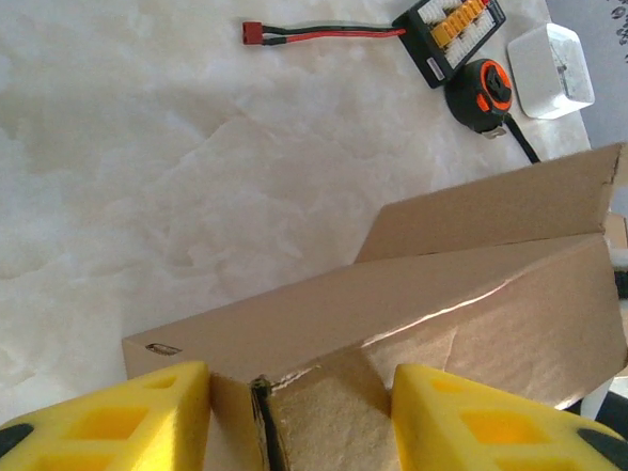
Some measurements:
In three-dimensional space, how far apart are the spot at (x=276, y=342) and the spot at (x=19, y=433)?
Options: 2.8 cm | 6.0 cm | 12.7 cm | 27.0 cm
6.0 cm
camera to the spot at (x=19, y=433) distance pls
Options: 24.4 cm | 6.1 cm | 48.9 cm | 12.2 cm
6.1 cm
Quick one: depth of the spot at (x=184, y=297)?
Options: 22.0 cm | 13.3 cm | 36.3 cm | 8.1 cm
22.0 cm
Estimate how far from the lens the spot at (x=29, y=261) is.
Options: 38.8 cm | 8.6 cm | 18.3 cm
18.3 cm
